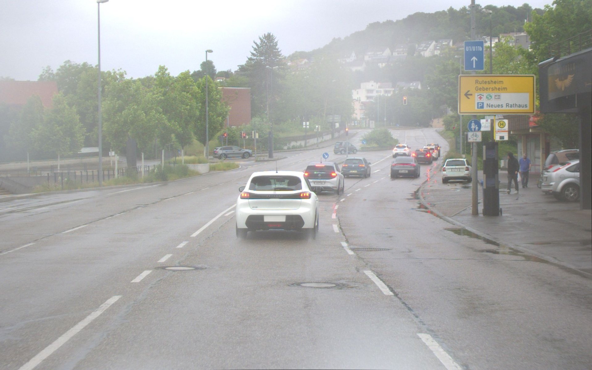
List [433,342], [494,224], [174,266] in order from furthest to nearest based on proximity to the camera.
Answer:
1. [494,224]
2. [174,266]
3. [433,342]

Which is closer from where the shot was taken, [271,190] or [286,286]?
[286,286]

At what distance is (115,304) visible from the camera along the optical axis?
1181 centimetres

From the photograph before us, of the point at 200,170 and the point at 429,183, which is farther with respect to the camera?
the point at 200,170

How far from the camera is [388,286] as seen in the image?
1374 centimetres

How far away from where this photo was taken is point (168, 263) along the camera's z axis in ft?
55.0

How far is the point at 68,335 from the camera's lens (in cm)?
974

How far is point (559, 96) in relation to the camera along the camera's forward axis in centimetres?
3146

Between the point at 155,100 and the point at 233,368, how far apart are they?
2282 inches

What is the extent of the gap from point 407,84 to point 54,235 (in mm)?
12704

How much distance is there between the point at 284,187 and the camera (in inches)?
847

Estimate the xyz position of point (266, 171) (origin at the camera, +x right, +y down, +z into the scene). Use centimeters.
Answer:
(-59, -21, 2264)

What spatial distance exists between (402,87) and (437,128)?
5.36 ft

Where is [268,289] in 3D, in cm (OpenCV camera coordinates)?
(-32, 135, 1333)

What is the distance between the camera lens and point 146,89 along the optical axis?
60.6 metres

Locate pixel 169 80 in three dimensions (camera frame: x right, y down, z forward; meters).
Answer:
(-8.25, -6.65, 69.81)

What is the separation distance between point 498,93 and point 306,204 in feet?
40.3

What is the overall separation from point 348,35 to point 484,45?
13.5ft

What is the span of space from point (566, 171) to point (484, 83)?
694 centimetres

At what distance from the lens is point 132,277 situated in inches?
579

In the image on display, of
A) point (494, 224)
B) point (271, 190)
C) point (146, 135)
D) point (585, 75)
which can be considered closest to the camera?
point (271, 190)

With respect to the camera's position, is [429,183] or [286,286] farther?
[429,183]

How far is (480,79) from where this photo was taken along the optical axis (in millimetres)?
31812
